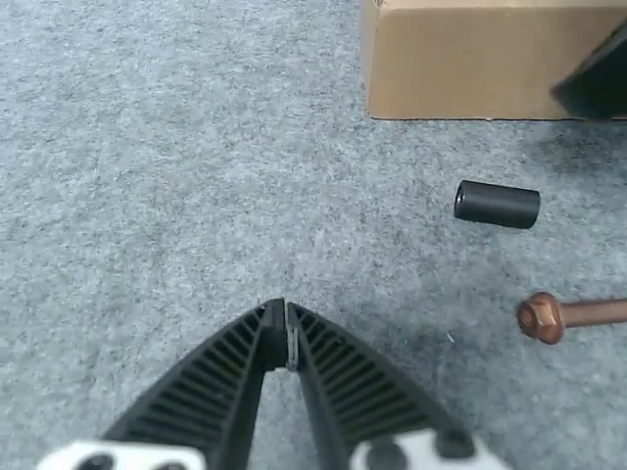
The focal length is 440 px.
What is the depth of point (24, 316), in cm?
19.7
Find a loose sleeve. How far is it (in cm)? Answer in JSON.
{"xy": [497, 204], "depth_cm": 20.3}
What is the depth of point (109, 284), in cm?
20.3
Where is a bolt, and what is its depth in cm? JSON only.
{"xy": [567, 316], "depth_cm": 17.7}
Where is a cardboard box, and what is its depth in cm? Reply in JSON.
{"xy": [460, 69], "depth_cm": 22.5}
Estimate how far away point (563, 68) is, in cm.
22.0
